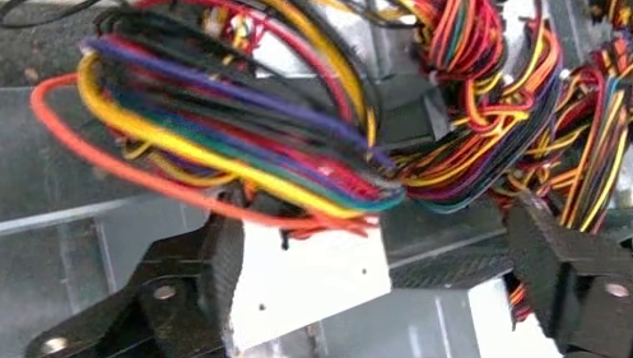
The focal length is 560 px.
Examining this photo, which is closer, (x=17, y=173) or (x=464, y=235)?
(x=17, y=173)

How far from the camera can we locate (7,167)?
0.300 meters

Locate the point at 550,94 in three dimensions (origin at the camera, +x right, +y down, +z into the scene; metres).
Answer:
(0.131, -0.047, 0.306)

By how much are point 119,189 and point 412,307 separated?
7.23 inches

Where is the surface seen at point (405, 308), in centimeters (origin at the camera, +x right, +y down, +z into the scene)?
(5.2, 7.5, 31.6)

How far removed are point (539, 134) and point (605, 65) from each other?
0.072m

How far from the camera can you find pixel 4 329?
0.291 m

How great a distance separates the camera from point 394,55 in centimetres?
25.5

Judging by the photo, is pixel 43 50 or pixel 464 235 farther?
pixel 464 235

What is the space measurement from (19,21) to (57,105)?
1.88 inches

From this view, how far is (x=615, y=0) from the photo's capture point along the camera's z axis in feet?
1.118

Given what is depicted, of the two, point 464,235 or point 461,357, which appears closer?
point 461,357

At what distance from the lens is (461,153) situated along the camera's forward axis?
1.033ft

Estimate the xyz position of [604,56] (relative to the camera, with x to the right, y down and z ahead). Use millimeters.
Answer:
(179, -76, 337)

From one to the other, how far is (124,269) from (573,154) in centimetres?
26.7

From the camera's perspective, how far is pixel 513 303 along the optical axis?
29.4cm

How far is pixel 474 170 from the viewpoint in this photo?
0.318 m

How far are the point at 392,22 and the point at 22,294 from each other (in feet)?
0.773

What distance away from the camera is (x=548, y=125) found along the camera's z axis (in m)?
0.314

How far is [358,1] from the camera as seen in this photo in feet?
0.819

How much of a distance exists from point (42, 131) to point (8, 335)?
11.0 cm
